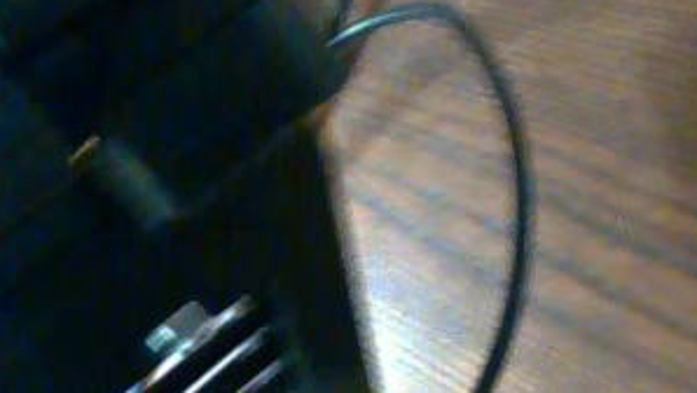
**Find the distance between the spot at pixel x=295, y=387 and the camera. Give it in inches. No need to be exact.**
Around 4in.

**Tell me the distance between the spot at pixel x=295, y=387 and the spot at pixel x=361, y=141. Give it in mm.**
Around 115mm.

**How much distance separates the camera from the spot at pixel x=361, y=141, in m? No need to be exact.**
Around 0.20m.

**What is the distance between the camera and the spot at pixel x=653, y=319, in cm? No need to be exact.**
Around 14cm.

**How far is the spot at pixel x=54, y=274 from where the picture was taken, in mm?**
Around 74mm.

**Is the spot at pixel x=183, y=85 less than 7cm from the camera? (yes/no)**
Yes.

